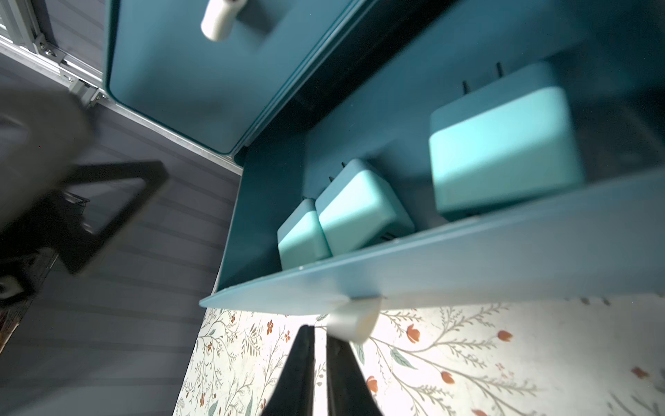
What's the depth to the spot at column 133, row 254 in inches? Roughly 19.4 inches
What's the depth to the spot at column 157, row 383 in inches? Roughly 19.1 inches
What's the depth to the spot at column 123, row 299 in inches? Roughly 18.5 inches
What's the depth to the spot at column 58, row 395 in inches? Roughly 15.6 inches
